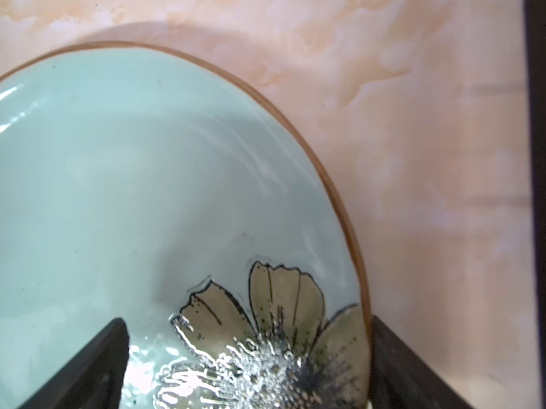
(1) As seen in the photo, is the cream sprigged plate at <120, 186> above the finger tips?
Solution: Yes
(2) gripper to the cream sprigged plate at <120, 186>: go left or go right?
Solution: Left
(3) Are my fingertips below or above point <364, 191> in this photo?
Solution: Below
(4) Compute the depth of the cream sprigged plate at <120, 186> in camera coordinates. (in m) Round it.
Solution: 0.11 metres
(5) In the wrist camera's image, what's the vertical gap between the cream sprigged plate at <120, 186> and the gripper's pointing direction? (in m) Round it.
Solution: Up by 0.04 metres
